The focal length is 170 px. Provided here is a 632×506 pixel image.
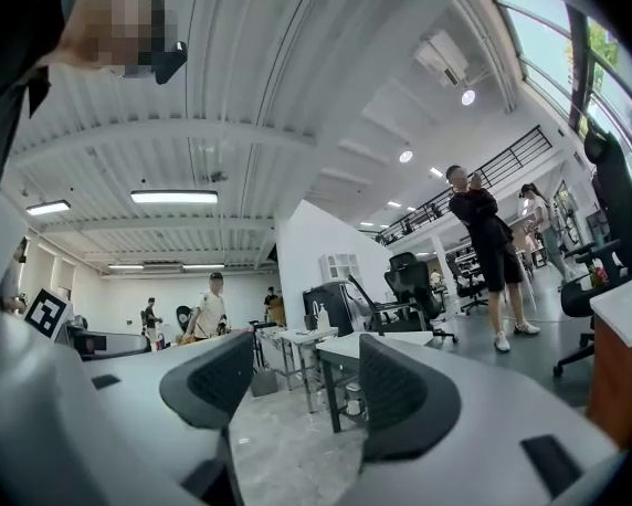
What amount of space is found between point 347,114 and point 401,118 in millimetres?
5422

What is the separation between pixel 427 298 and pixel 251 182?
270.0 cm

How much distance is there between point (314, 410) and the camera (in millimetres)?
1271

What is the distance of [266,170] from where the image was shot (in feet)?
6.85

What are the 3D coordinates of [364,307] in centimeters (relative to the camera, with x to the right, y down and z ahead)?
(63.3, 71.1, 209.4)

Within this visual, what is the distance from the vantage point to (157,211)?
2130 mm

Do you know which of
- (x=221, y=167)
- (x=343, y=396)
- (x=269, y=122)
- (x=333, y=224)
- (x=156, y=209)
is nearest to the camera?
(x=343, y=396)

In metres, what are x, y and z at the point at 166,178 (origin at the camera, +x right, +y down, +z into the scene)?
(-1.982, -1.018, 1.641)

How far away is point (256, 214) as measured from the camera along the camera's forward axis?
3031 mm

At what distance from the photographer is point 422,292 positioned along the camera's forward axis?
65.40 inches

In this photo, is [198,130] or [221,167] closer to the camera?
[198,130]

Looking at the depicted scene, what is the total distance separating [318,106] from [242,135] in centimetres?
82.7

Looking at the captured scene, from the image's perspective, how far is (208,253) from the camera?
12.974 feet

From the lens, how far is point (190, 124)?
1094 millimetres

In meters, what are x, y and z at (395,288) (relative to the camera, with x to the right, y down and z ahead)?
(0.946, 0.424, 1.886)

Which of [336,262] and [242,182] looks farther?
[336,262]

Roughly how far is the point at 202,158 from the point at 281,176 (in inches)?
42.17

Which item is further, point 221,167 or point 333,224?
point 333,224

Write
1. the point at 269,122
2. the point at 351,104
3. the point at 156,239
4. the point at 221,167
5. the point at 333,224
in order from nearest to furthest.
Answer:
the point at 351,104
the point at 269,122
the point at 221,167
the point at 156,239
the point at 333,224

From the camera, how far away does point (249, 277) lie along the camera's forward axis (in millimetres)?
4953

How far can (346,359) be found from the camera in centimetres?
87.8

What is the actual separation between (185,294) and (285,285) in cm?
377.7

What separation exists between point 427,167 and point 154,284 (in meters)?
10.17
